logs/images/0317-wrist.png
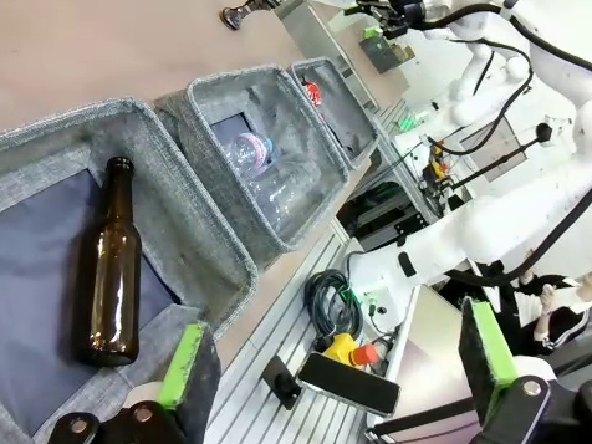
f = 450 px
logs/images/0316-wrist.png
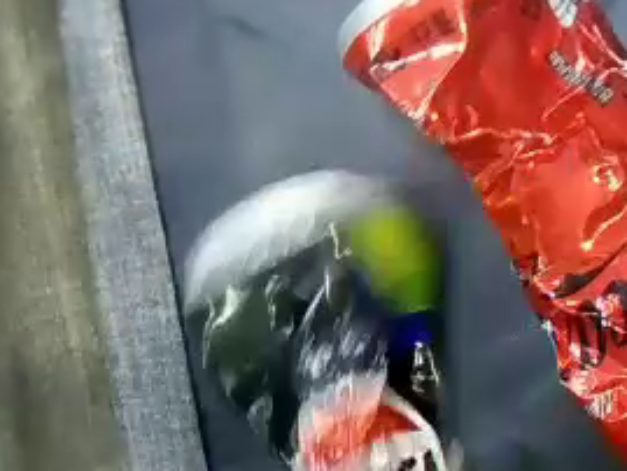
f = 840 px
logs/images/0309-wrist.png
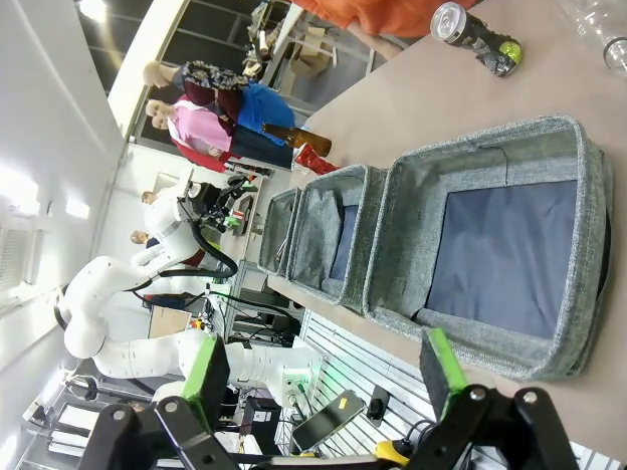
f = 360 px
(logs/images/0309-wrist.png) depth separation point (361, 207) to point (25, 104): 1544 millimeters.
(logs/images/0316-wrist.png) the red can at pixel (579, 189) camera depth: 165 millimeters.
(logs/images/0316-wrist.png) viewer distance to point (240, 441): 239 millimeters.
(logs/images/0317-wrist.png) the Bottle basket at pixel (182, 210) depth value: 422 millimeters.
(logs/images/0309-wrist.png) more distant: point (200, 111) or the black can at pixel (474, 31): Point (200, 111).
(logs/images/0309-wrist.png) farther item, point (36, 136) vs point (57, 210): Point (57, 210).
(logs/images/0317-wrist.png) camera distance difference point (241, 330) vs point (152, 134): 106 millimeters.
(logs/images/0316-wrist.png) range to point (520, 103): 164 millimeters.
